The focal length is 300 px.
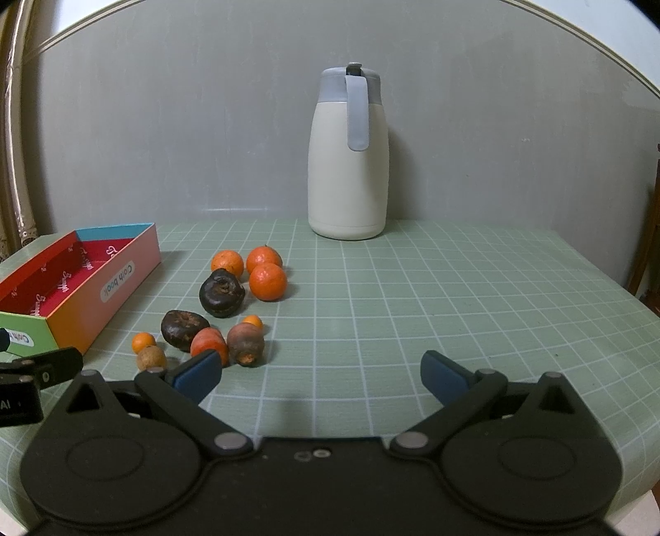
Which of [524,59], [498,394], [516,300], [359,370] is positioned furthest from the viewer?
[524,59]

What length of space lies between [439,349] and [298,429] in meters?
0.140

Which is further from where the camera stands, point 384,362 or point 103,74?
point 103,74

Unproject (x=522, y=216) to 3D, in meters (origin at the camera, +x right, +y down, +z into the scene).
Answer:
(0.444, -0.143, 0.564)

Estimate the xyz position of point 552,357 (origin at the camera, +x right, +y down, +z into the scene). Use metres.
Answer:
(0.218, 0.072, 0.223)

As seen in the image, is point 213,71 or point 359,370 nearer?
point 359,370

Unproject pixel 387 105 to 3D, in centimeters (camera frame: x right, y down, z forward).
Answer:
(11.9, -31.7, 48.2)

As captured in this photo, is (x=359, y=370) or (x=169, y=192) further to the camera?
(x=169, y=192)

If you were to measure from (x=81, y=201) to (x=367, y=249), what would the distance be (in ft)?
2.255

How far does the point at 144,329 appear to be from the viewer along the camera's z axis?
267 millimetres

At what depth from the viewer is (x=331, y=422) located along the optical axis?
0.188 m

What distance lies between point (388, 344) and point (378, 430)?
0.296 feet

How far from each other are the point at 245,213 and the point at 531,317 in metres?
0.519

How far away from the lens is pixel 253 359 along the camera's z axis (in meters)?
0.226

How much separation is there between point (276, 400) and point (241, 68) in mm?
550

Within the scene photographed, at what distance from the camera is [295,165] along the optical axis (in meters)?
0.543

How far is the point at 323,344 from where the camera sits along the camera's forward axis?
0.260 meters

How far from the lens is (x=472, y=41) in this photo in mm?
402

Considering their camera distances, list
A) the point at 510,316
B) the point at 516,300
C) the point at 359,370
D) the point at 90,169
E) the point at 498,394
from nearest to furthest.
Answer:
the point at 498,394, the point at 359,370, the point at 510,316, the point at 516,300, the point at 90,169

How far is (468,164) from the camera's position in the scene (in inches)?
20.62

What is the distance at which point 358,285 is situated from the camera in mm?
348

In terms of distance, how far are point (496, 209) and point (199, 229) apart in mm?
594

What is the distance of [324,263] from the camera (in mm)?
398
